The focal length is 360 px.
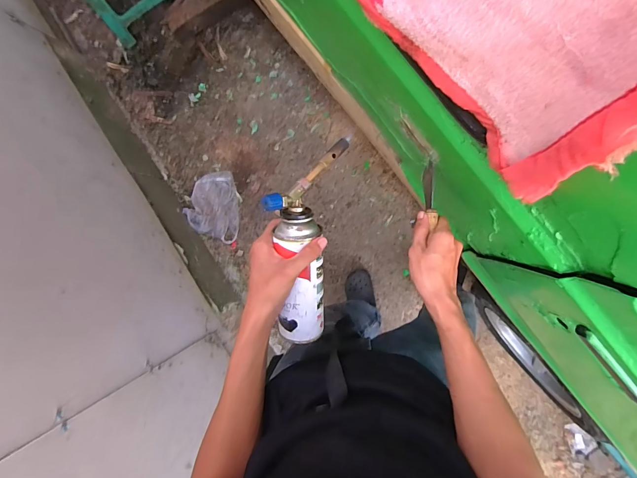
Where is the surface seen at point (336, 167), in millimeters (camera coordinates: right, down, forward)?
(69, -272, 1368)

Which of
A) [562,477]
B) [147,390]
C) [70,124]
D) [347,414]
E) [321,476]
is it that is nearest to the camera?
[321,476]

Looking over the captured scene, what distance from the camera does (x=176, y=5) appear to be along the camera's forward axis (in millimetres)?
1390

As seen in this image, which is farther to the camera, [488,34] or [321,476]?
[321,476]

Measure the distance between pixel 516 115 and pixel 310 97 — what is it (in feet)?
3.827

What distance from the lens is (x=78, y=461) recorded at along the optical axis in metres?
0.552

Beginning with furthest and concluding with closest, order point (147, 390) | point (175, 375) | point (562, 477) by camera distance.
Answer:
point (562, 477) > point (175, 375) > point (147, 390)

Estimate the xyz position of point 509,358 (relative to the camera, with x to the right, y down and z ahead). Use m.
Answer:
(0.687, 0.429, 1.291)

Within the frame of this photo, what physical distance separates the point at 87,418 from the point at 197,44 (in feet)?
4.387

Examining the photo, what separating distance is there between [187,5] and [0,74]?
0.695 m

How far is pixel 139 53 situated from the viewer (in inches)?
56.81

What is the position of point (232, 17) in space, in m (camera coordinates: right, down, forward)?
(-0.330, -0.849, 1.375)

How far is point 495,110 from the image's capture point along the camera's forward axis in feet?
1.018

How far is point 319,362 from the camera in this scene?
0.495 m

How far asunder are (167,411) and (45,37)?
1.323m

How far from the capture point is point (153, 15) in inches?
56.92

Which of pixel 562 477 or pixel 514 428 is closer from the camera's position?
pixel 514 428

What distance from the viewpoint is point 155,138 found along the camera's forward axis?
1449 mm

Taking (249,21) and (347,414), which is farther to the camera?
(249,21)

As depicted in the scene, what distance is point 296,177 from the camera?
4.596ft

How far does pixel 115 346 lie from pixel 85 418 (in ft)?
0.514

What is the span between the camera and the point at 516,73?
0.268 meters

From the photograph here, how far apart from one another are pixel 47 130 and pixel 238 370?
0.964 meters
